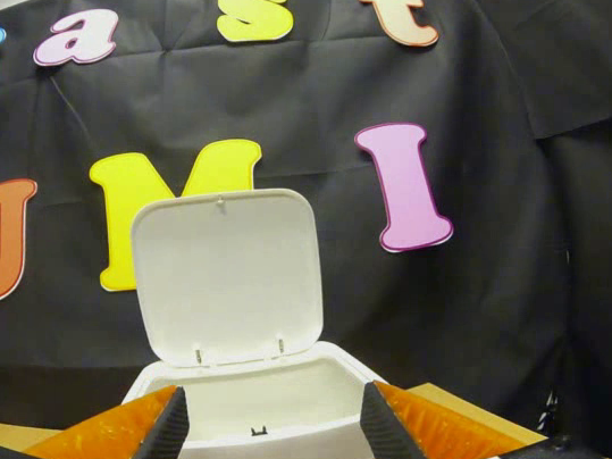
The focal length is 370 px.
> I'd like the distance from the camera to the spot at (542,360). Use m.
0.676 m
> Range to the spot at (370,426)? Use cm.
13.0 cm
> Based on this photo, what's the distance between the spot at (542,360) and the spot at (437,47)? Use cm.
88.9 cm
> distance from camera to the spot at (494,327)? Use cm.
68.2 cm
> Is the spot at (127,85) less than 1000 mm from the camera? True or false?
true
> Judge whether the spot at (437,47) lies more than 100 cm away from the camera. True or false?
false
